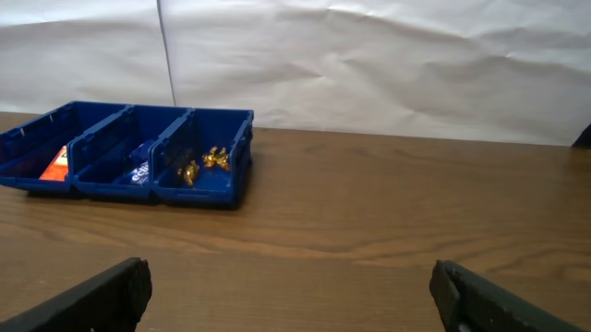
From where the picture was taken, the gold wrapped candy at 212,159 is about 47 cm away.
